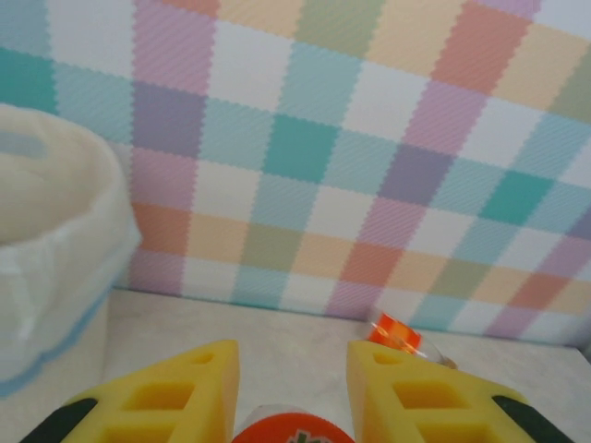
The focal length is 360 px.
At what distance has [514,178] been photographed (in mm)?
538

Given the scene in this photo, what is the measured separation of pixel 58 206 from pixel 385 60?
428mm

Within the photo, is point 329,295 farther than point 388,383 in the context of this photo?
Yes

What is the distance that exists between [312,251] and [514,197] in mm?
326

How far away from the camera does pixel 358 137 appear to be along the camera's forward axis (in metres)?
0.49

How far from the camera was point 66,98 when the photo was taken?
1.430ft

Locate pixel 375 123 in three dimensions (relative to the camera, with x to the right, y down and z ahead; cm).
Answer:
(11.2, -13.1, 47.7)

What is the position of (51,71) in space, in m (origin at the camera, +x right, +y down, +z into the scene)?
(-0.278, -0.176, 0.418)

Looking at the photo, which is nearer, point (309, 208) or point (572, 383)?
point (309, 208)

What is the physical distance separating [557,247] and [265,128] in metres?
0.55

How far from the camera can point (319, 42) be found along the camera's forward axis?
0.42 metres

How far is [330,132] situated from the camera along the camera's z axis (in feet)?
1.58

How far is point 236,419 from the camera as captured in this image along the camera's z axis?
0.47 meters

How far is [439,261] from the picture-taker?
627mm

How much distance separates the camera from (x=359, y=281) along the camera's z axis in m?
0.64

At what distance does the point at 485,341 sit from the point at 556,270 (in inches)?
7.49

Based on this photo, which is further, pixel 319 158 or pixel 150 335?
pixel 150 335
